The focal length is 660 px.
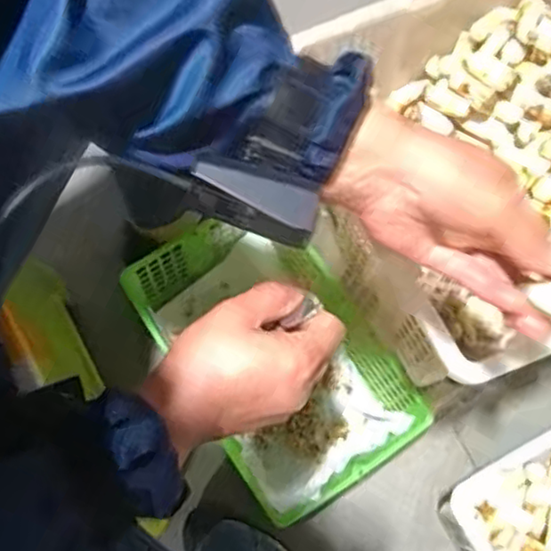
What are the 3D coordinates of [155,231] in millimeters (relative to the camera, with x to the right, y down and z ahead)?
(-140, -51, 763)

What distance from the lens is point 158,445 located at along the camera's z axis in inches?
13.01

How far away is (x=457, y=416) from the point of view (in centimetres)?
81.9

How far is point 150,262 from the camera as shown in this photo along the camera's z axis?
77.4cm

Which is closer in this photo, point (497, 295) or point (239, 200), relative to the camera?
point (239, 200)

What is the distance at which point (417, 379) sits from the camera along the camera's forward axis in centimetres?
65.5

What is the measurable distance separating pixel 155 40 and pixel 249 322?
16.4 centimetres

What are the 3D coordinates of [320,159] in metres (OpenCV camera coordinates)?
(0.024, -0.062, 0.356)

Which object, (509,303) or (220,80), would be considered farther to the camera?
(509,303)

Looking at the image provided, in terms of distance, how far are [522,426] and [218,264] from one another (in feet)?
1.426

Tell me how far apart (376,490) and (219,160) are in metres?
0.566

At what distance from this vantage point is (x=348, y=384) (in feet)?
2.683

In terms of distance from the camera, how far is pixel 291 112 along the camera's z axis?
35.2 centimetres

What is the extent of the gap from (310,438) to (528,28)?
0.503 m

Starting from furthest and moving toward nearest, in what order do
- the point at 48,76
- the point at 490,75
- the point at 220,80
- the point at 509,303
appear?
1. the point at 490,75
2. the point at 509,303
3. the point at 220,80
4. the point at 48,76

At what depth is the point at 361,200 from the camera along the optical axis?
0.379m

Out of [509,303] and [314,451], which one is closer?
[509,303]

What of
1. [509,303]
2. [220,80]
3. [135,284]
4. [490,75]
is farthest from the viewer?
[135,284]

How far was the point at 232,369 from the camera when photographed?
0.371m

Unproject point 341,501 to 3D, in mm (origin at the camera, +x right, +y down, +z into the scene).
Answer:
(79, 271, 784)

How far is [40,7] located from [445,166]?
0.726 feet

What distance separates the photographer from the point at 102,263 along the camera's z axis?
95.1 centimetres

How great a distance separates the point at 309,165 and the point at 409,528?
571mm
